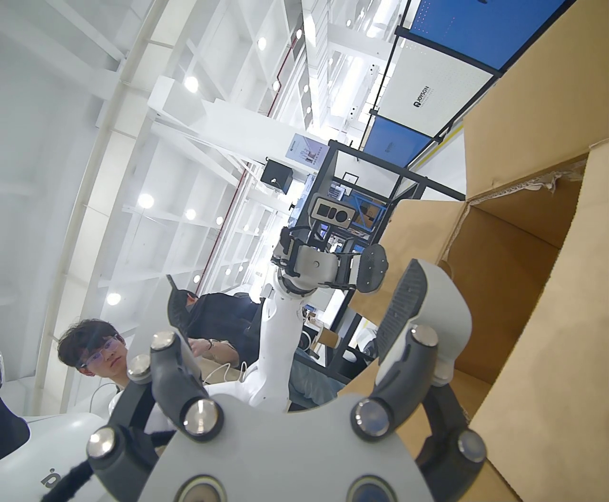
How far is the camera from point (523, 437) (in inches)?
4.69

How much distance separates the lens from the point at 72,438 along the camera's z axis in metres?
0.318

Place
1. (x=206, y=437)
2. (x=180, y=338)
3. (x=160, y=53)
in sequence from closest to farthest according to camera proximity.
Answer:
(x=206, y=437) → (x=180, y=338) → (x=160, y=53)

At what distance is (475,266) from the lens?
312 millimetres

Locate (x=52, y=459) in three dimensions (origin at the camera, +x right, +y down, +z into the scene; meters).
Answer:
(-0.314, 0.261, 0.267)

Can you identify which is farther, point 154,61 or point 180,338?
point 154,61

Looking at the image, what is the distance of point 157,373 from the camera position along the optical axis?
7.0cm

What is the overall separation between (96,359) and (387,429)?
118.5 centimetres

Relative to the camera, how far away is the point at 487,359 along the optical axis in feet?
1.019

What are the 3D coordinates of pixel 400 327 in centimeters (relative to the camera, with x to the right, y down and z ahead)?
(3.7, 2.6, 8.1)

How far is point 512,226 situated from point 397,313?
35.0 centimetres

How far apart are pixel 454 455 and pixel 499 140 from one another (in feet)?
1.031

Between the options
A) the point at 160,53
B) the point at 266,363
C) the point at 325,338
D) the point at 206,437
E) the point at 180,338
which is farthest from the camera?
the point at 160,53

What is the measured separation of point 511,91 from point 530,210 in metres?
0.133

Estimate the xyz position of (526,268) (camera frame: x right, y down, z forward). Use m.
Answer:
(0.328, 0.016, 0.301)

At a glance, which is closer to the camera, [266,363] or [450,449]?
[450,449]

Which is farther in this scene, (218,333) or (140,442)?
(218,333)

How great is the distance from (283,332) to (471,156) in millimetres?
404

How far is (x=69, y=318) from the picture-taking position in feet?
9.488

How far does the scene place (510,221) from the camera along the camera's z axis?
0.296m

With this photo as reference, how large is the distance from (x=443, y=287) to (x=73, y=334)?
1.252 metres

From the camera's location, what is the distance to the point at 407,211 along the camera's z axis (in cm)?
37.0

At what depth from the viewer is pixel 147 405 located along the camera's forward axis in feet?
0.245
